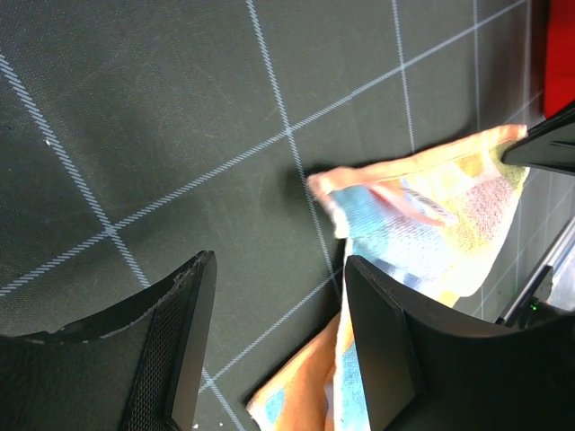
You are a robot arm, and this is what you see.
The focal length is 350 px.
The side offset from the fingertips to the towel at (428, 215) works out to 9.7 cm right.
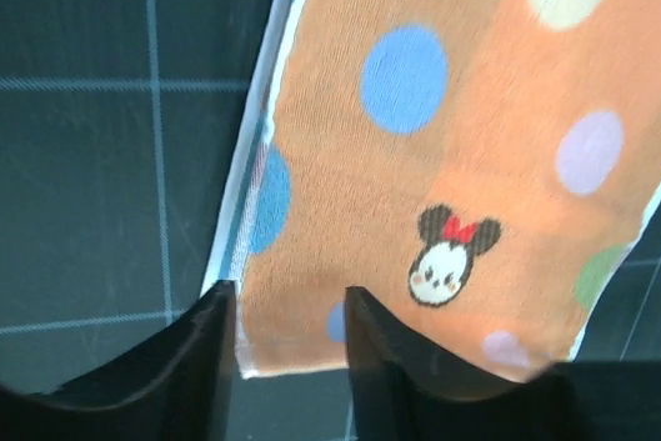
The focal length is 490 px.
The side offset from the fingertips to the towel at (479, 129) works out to 9.0 cm right.
